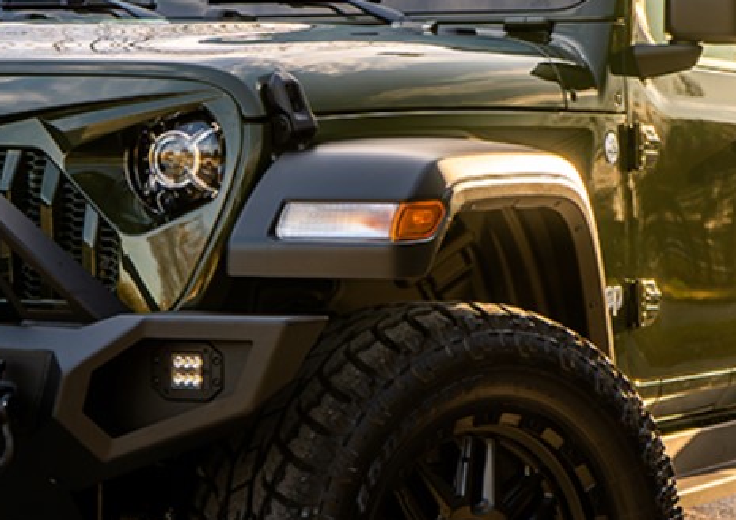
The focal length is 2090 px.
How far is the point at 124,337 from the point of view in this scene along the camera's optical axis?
355 centimetres

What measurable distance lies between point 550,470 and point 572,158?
0.85 metres

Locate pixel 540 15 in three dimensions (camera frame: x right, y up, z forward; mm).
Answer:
(399, 569, 4882)

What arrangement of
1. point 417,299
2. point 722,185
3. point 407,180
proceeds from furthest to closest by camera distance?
1. point 722,185
2. point 417,299
3. point 407,180

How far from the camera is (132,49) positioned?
409 centimetres

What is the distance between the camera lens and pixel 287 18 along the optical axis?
4.83 metres

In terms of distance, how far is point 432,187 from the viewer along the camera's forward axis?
370 cm

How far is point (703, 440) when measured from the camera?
17.5 feet

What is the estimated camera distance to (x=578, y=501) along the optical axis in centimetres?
408

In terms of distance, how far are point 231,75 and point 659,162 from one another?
1.51 metres

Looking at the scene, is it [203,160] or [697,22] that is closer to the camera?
[203,160]

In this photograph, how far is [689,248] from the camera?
5127mm

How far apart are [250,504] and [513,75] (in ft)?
4.23

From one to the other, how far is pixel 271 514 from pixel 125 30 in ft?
4.68

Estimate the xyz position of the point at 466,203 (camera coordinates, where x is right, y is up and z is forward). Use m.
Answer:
(0.18, 0.10, 3.83)

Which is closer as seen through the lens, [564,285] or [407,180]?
[407,180]

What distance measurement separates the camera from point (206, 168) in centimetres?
382

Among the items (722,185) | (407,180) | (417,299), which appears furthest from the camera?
(722,185)

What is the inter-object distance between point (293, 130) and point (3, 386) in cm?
70

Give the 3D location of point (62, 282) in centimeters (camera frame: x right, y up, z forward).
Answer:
(-54, -4, 368)

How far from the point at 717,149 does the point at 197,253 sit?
194 centimetres

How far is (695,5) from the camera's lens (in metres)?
4.73
